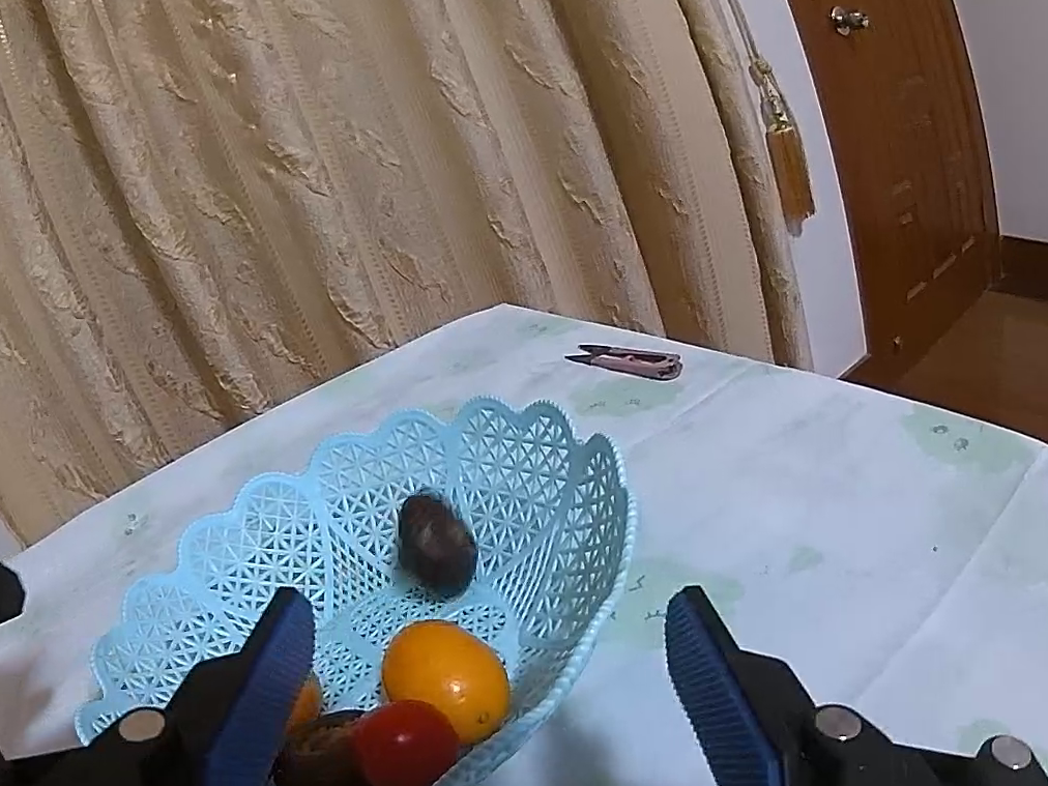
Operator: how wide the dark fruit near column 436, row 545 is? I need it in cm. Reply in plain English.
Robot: I'd estimate 3.1 centimetres.
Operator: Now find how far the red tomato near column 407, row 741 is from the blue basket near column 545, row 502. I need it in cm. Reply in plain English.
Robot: 11.9 centimetres
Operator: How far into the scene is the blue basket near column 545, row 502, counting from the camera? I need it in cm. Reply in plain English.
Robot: The camera is 24.8 centimetres from the blue basket near column 545, row 502.
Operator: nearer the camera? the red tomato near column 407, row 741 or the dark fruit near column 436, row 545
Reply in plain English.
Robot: The red tomato, I think.
